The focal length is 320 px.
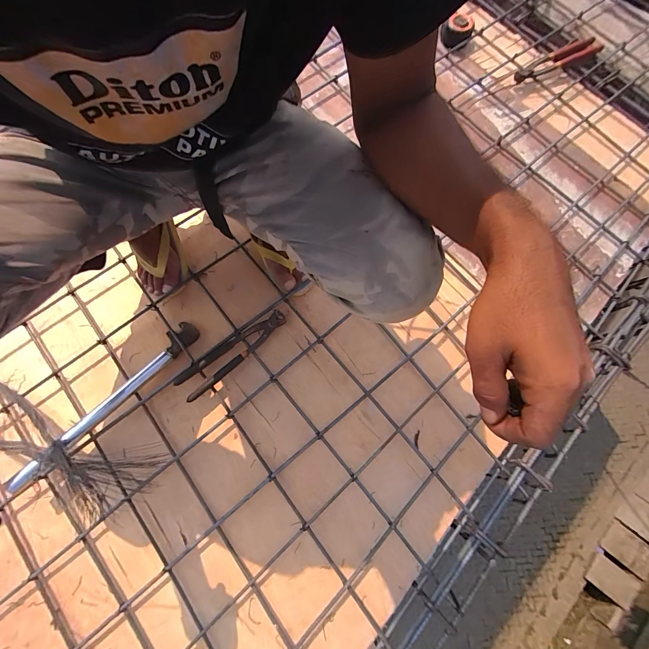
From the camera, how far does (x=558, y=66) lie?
2.519ft

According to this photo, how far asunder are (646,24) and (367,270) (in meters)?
1.133

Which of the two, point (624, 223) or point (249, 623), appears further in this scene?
point (624, 223)

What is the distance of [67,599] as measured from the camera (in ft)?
1.721

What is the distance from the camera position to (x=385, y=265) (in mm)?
289

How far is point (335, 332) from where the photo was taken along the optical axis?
0.624 m

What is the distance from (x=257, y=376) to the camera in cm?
59.7

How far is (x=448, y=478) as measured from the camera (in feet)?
1.831

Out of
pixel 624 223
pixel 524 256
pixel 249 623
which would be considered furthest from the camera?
pixel 624 223

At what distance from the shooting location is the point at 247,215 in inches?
16.17

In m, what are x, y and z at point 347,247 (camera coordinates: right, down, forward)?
(0.022, -0.074, 0.306)

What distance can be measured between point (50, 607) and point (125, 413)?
0.313 meters

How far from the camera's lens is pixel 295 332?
63.0 centimetres

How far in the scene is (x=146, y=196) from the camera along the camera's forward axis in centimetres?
45.0

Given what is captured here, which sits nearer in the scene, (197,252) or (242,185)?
(242,185)

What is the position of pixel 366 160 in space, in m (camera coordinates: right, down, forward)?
(0.044, -0.173, 0.336)

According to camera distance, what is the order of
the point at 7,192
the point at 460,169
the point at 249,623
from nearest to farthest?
the point at 460,169 < the point at 7,192 < the point at 249,623

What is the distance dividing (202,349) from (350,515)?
0.406 meters

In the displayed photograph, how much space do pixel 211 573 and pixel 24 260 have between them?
0.537m

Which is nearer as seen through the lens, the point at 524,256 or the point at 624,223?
the point at 524,256

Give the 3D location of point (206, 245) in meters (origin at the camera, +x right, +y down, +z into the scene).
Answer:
(-0.253, -0.168, 0.681)

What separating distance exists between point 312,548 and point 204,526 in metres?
0.188

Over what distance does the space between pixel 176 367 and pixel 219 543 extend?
1.021 ft
